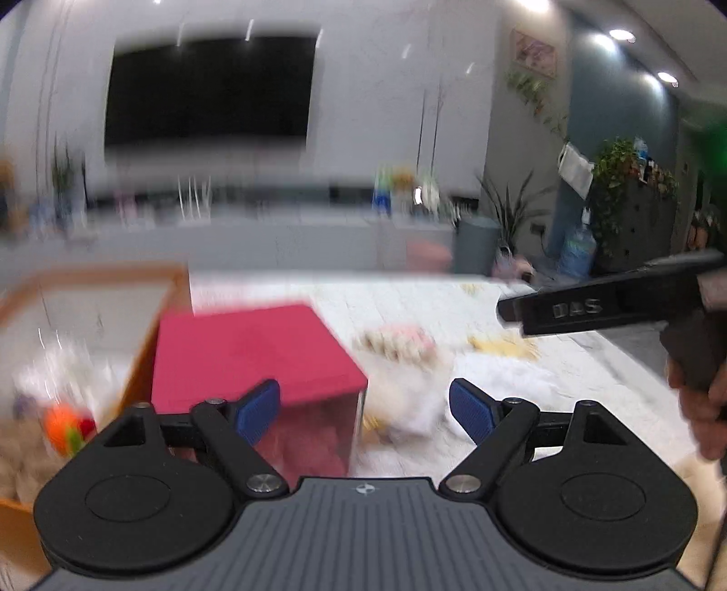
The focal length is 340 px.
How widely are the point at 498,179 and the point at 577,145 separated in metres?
0.881

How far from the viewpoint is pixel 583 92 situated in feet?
6.276

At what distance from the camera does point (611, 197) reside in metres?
2.118

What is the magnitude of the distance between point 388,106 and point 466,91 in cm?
54.7

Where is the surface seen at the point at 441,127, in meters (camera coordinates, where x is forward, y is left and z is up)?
(1.852, -0.474, 1.073)

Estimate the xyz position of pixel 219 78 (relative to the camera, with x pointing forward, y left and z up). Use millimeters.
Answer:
(1363, 753, 1165)

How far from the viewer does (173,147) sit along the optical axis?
145.6 cm

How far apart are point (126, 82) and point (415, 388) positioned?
205.5 cm

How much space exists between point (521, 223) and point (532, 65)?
1223 millimetres

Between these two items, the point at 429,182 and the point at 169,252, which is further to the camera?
the point at 429,182

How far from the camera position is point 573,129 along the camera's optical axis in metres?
2.030

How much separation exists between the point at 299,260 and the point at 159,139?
1.046 m

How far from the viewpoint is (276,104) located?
150.5 centimetres

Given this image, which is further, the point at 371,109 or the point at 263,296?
the point at 371,109

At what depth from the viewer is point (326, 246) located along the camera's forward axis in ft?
5.688

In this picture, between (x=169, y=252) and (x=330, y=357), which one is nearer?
(x=330, y=357)

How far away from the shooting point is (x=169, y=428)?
0.270ft

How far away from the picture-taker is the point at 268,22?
1.360 meters

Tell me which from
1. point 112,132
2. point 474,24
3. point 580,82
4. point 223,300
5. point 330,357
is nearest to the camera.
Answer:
point 330,357

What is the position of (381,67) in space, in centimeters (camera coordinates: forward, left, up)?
(162.3, -10.1, 135.7)

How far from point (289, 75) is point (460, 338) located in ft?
5.426

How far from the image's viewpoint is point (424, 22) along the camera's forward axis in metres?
1.532

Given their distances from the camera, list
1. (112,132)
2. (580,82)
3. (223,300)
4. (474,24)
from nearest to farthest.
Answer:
(223,300) < (112,132) < (474,24) < (580,82)
